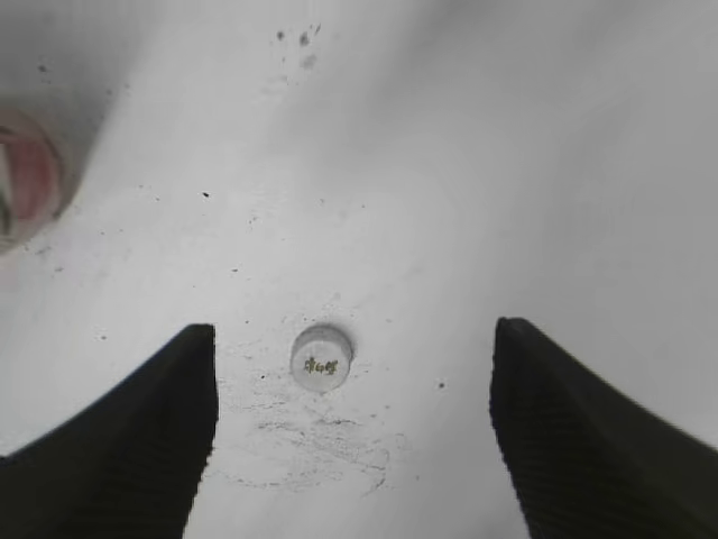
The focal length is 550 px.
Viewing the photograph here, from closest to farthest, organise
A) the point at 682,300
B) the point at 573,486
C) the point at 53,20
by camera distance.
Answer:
the point at 573,486 → the point at 53,20 → the point at 682,300

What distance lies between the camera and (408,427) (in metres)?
0.283

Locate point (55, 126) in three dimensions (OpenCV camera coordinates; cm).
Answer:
(-12.4, -5.0, 22.5)

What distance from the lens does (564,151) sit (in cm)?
22.7

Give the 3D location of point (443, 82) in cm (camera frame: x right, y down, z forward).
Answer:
(3.2, -6.5, 21.6)

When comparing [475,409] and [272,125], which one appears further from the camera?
[475,409]

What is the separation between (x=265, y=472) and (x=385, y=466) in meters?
0.064

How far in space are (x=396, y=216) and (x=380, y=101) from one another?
49 millimetres

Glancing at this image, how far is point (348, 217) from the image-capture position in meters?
0.240

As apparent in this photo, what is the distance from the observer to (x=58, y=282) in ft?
0.831

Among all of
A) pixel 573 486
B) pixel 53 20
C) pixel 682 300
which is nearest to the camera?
pixel 573 486

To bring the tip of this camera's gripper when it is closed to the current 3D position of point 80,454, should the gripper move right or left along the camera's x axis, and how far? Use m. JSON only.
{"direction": "left", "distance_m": 0.035}

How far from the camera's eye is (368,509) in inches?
11.90

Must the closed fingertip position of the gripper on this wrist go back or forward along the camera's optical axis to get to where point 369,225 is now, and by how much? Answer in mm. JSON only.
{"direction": "forward", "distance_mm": 120}

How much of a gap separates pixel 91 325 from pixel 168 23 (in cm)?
14.3

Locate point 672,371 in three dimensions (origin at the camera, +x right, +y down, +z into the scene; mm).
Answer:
(149, 59, 267)

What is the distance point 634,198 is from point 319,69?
0.465 ft

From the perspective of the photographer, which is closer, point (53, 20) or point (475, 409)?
point (53, 20)

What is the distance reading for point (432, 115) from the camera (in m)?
0.222

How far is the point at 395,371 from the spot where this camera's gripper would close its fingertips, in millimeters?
154

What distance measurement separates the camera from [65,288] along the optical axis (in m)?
0.254

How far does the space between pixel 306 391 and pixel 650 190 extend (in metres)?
0.182

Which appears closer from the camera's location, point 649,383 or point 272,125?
point 272,125

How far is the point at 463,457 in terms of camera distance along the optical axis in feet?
0.948

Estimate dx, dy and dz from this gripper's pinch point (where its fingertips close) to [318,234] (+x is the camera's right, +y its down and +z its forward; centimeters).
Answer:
(-1.8, -3.2, 12.2)

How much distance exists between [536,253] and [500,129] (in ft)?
0.192

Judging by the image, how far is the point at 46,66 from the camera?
8.50 inches
